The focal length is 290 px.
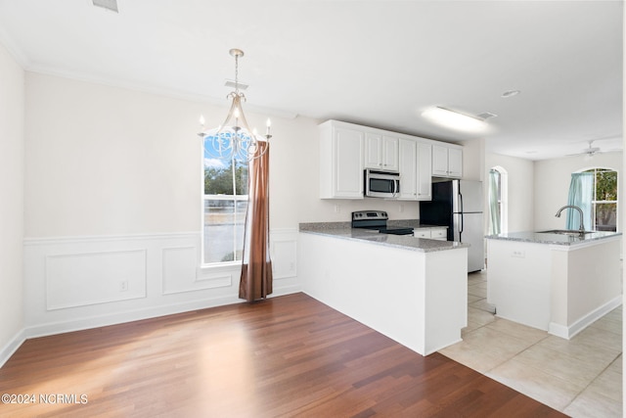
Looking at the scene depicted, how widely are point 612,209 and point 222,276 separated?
8.60 m

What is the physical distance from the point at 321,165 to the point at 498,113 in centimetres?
249

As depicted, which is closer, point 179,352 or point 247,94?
point 179,352

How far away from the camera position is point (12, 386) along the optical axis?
1.94 meters

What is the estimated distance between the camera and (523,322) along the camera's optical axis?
2.96 metres

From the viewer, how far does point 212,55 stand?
7.99ft

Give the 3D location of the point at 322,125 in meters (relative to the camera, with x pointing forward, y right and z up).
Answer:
(4.14, 0.13, 1.20)

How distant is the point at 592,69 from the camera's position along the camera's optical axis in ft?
8.55

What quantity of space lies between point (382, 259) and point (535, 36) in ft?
6.88

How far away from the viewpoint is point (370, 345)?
2.51 meters

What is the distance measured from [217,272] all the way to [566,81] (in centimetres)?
431

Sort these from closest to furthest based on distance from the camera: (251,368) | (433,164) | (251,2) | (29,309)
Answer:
(251,2)
(251,368)
(29,309)
(433,164)

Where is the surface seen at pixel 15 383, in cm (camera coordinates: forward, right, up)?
(197, -205, -120)

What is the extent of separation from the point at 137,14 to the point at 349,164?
2.84m

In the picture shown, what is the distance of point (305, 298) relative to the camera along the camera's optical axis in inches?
150

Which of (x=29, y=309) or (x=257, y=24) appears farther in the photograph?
(x=29, y=309)

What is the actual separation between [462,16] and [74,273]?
398cm

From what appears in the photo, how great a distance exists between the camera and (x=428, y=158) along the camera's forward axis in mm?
5020

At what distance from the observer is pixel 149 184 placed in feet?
10.3

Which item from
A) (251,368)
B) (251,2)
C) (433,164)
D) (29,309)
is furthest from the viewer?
(433,164)

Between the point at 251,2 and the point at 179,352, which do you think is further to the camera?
the point at 179,352

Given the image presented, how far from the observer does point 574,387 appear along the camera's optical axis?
6.30ft

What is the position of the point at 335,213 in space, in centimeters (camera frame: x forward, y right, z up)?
(438, 35, -7)
